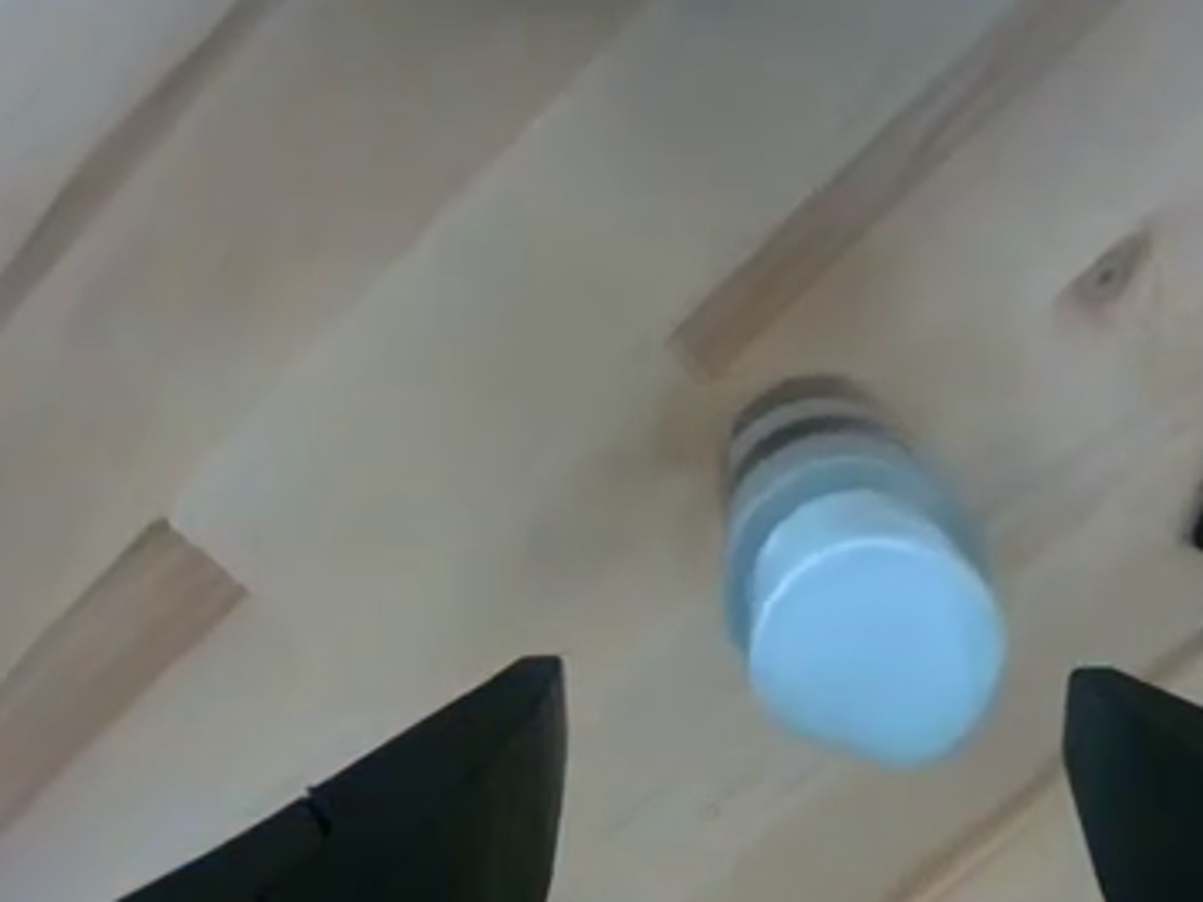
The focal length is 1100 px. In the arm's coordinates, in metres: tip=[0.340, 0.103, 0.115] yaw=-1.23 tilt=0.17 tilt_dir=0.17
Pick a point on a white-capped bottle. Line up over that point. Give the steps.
White-capped bottle: pixel (853, 586)
Going straight down, the gripper lands at: (812, 687)
Offset right in the image ≈ 0.004 m
Offset up in the image ≈ 0.010 m
Image right, in the arm's axes = (cos(yaw), sin(yaw)) = (cos(-1.23), sin(-1.23)) = (0.334, -0.942)
Image up, in the arm's axes = (-sin(yaw), cos(yaw)) = (0.942, 0.334)
Move = offset right * image right + offset up * image up = 0.004 * (0.334, -0.942) + 0.010 * (0.942, 0.334) = (0.011, 0.000) m
New position = tip + move = (0.340, 0.103) + (0.011, 0.000) = (0.351, 0.103) m
Length of the move = sqrt(0.011^2 + 0.000^2) = 0.011 m
Lined up already (within 0.02 m)? 0.011 < 0.02, so yes
